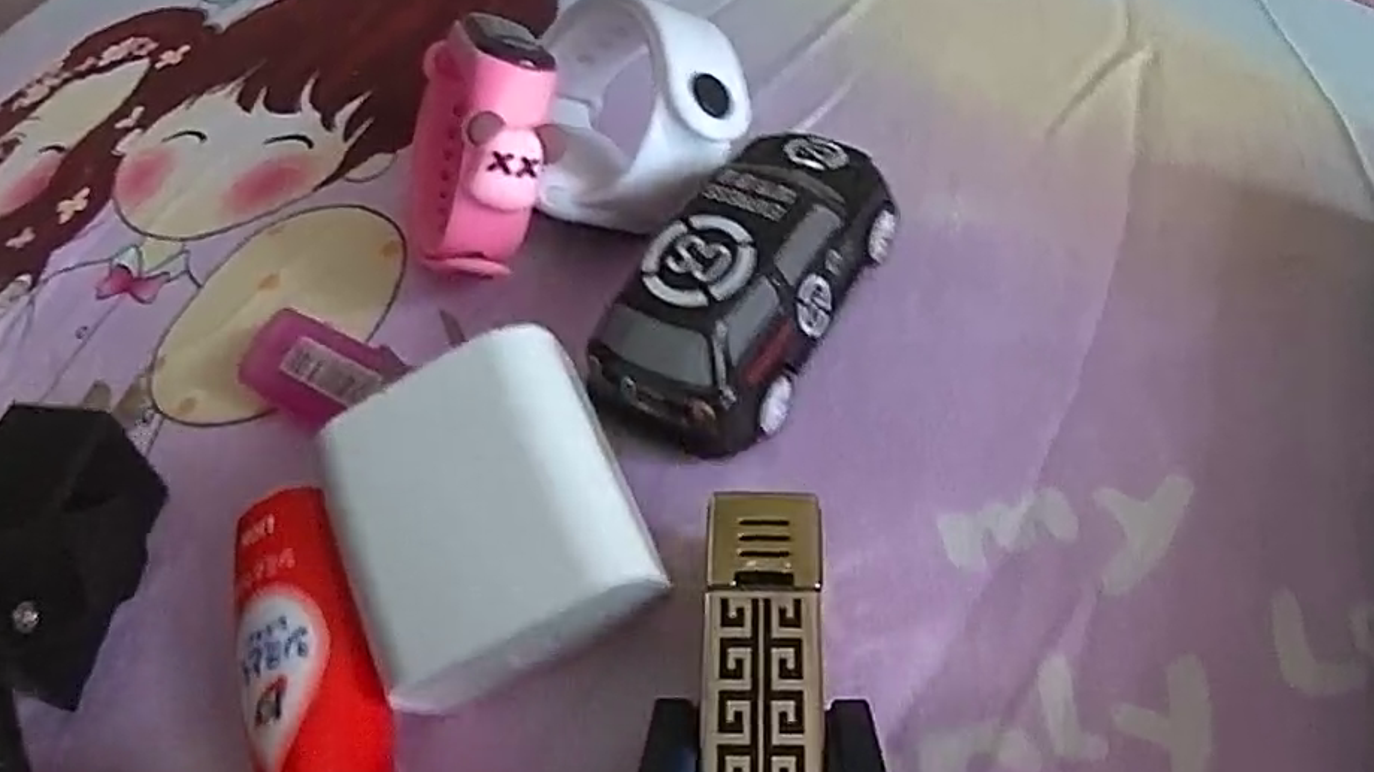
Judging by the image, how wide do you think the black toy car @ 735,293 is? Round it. The black toy car @ 735,293 measures 3 cm across.
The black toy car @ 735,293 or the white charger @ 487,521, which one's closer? Of the white charger @ 487,521 and the black toy car @ 735,293, the lower depth value goes to the white charger.
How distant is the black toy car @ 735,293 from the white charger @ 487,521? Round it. The distance from the white charger @ 487,521 to the black toy car @ 735,293 is 5 cm.
